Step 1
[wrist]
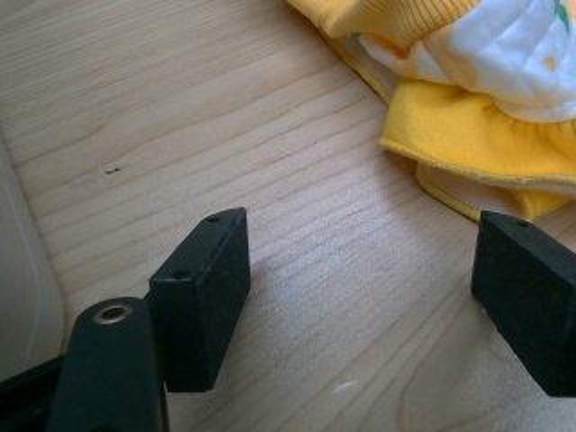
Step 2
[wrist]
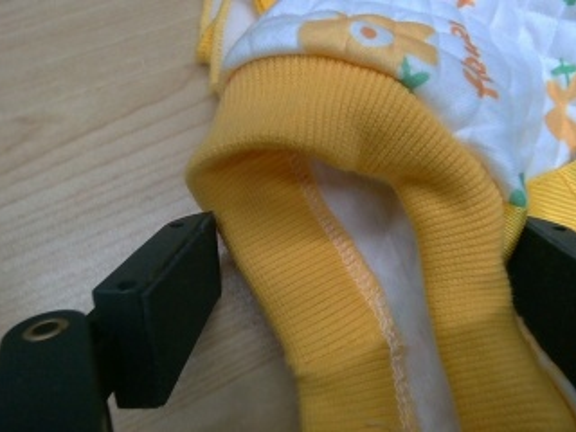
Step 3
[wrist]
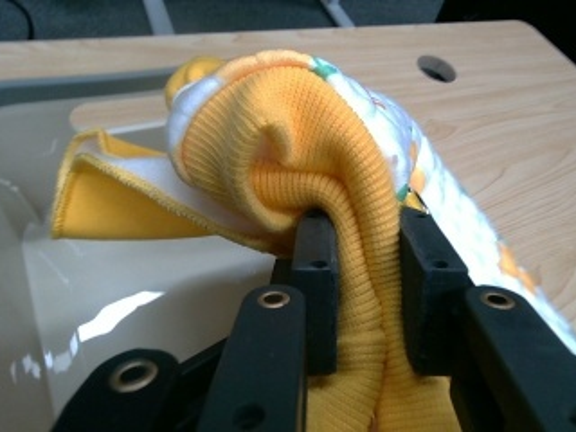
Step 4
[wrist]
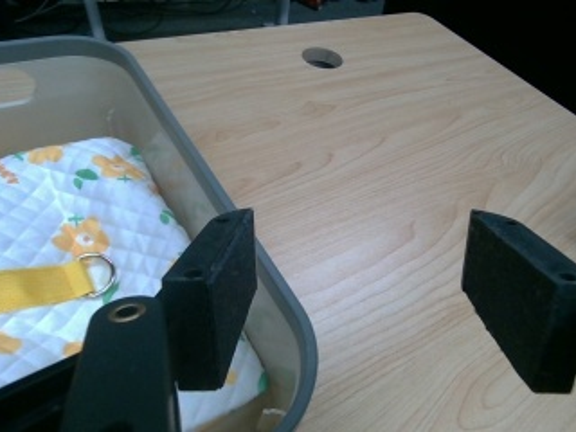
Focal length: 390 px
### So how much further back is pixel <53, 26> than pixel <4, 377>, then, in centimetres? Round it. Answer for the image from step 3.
108 centimeters

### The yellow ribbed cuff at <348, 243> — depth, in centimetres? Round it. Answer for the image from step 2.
9 centimeters

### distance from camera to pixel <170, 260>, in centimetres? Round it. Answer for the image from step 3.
25 centimeters

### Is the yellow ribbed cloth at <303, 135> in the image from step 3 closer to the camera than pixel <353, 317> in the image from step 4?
Yes

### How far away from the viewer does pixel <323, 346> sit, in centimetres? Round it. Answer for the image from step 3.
8 centimeters

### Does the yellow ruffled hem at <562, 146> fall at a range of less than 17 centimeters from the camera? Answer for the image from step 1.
Yes

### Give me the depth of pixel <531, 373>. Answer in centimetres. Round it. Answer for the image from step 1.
7 centimeters

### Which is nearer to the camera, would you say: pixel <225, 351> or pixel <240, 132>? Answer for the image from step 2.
Pixel <240, 132>

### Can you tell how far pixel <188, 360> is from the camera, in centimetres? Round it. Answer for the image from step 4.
7 centimeters

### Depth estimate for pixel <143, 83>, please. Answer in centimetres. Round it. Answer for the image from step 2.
13 centimeters

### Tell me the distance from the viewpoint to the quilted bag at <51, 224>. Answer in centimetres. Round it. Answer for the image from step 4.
22 centimeters

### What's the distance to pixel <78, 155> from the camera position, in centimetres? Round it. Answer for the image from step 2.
12 centimeters

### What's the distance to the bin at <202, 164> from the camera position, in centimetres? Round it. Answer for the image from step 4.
19 centimeters

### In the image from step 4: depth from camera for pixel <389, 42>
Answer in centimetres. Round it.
51 centimeters

